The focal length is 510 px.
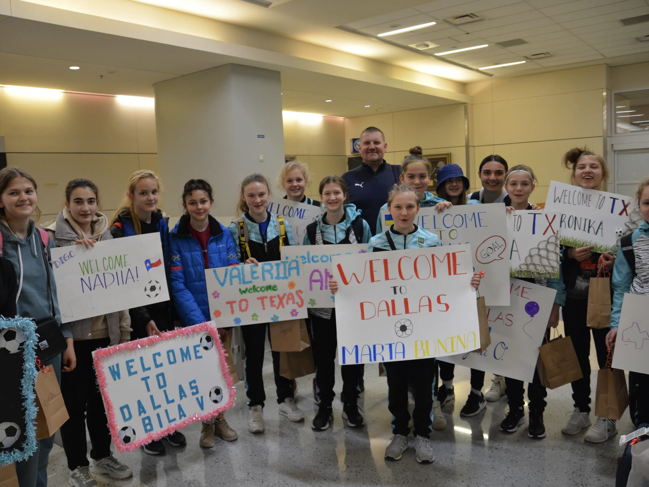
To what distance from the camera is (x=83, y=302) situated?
8.29ft

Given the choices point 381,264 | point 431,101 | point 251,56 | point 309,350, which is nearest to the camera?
point 381,264

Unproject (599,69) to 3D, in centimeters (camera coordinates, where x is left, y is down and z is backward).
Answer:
(-592, -374, -1101)

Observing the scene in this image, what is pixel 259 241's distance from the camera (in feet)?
10.5

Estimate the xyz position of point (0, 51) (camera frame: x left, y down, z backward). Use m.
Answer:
(3.74, -2.22, -5.77)

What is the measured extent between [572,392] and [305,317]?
1986 millimetres

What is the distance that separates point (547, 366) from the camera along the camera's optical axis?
2901mm

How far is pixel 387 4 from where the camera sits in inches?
250

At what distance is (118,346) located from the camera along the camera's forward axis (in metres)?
2.58

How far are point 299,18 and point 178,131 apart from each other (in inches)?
101

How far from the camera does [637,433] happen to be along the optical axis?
188cm

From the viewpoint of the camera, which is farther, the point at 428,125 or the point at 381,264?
the point at 428,125

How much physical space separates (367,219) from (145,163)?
6723 millimetres

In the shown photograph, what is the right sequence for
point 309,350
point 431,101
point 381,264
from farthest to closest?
point 431,101 > point 309,350 > point 381,264

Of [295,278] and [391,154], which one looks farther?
[391,154]

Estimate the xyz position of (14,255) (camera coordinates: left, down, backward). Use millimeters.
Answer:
(1345, 54, -2171)

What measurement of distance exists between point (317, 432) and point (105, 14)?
532 centimetres

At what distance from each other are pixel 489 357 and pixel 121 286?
2.18 metres

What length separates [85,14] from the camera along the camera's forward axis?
211 inches

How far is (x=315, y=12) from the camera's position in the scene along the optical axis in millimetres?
6761

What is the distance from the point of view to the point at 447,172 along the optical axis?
3357mm

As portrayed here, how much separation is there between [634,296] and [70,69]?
700 cm

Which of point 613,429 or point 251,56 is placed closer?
point 613,429
